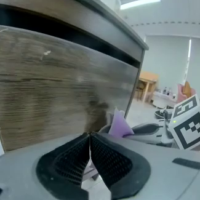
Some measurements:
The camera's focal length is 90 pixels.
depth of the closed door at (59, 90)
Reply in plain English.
The closed door at (59, 90) appears at a camera distance of 144 mm.
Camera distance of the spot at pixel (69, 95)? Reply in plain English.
Seen from the camera, the spot at pixel (69, 95) lies at a depth of 163 mm.
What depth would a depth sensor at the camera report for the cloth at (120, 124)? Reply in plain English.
The camera sees the cloth at (120, 124) at a depth of 241 mm.
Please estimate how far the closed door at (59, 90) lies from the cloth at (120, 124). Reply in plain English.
The segment joining the closed door at (59, 90) and the cloth at (120, 124) has a length of 173 mm.
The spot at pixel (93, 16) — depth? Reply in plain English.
The distance from the camera to the spot at pixel (93, 16) is 125 mm.
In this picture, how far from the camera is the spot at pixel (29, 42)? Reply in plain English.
Measured from the camera, the spot at pixel (29, 42) is 85 mm away.
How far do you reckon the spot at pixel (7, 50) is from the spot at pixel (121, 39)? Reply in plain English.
The vector from the spot at pixel (7, 50) to the spot at pixel (121, 39) has a length of 222 mm.
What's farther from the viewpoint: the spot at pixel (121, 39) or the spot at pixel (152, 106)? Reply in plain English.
In terms of distance to the camera, between the spot at pixel (121, 39) and the spot at pixel (152, 106) the larger belongs to the spot at pixel (152, 106).
